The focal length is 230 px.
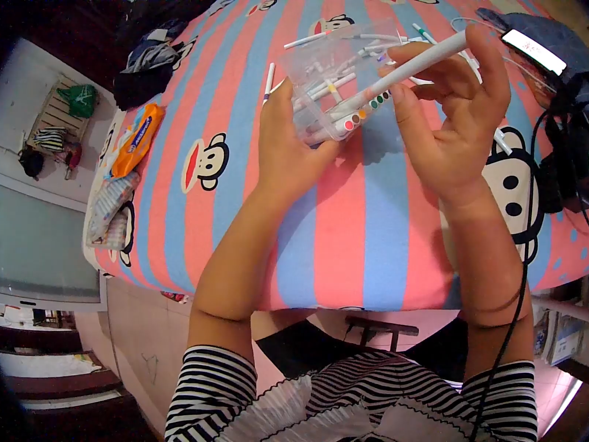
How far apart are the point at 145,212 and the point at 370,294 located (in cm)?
45.1

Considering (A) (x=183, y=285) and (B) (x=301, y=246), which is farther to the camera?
(A) (x=183, y=285)

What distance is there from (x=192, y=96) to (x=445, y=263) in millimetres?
579

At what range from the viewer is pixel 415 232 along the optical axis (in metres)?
0.239

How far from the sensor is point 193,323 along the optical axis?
0.277m

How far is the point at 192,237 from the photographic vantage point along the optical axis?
35.1 cm

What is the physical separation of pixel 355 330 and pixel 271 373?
1.401 feet

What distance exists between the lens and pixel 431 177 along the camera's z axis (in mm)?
139

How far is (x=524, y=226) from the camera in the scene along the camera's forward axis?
0.581 feet

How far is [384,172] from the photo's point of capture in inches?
10.26

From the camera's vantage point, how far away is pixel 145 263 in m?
0.404

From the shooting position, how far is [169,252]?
37.0cm

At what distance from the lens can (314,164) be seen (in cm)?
22.8

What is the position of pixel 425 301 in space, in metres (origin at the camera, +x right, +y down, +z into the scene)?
(0.170, 0.107, 0.249)

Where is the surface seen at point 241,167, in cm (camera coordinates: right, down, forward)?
(-8.4, -8.3, 34.5)

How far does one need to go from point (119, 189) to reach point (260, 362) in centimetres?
53.5

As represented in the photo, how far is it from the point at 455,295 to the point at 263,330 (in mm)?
426

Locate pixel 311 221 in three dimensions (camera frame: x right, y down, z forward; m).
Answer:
(0.022, 0.000, 0.288)

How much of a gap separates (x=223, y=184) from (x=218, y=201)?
0.029m
